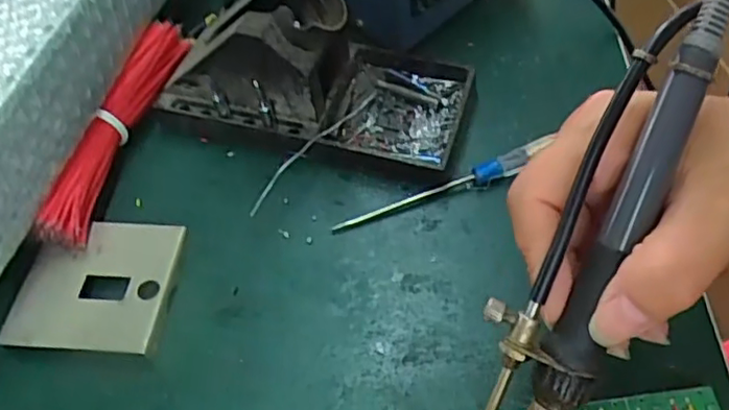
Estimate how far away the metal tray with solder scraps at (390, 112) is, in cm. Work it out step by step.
Edge pixels: (335, 93), (460, 123)
True size ≈ 7.0 cm
Size in the image = √((460 − 335)² + (123 − 93)²) = 129 px
Focal length ≈ 650 px
Depth = focal length × true size ÷ size in the image = 650 × 7.0 ÷ 129 = 35.3 cm
